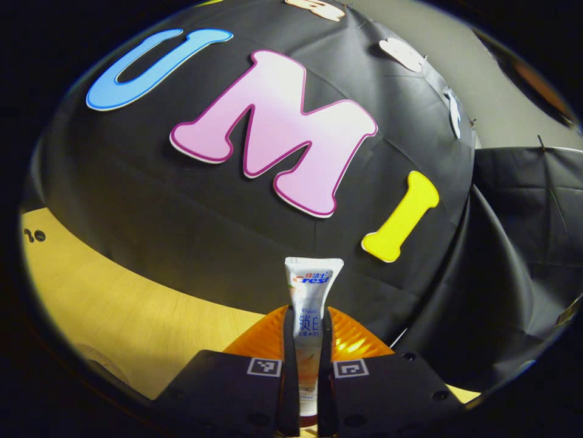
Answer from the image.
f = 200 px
1. Compare the depth of the surface at (231,244) and the surface at (411,280); which is closer to the camera?
the surface at (231,244)
2. What is the depth value of the surface at (230,143)?
29.6 cm
3. How far apart, point to point, are the surface at (204,319) and the surface at (231,244)?
20.5 cm
4. Ranking the surface at (220,85) and the surface at (291,79) by distance from the camera, which comes out farther?
the surface at (291,79)
5. Compute the norm of the vector from the surface at (217,180) to the surface at (230,143).
7.6 cm
6. Give me the direct distance from the surface at (411,280) to the surface at (291,79).
78.7 cm
7. Checking: how far is the surface at (204,319) from my camera right now?
34.3 cm
8. What's the range from the camera to the surface at (217,180)?
31.4 cm
